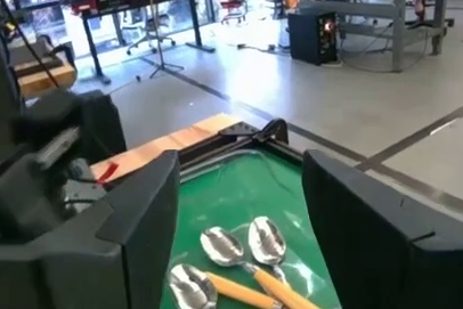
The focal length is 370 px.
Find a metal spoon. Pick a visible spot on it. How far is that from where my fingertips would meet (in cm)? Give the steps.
Where the fingertips would meet: pixel (250, 169), depth ≈ 10.9 cm
Metal spoon: pixel (266, 240), depth ≈ 45.1 cm
Ahead = object depth − fingertip depth = 45.1 − 10.9 = 34.2 cm
Right of the fingertips ≈ 5.3 cm
Down from the fingertips ≈ 14.4 cm
Distance = √(ahead² + right² + down²) = √(34.2² + 5.3² + 14.4²) = 37.5 cm
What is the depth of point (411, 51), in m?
3.685
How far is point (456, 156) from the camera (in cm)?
204.0
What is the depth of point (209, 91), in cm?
343.4
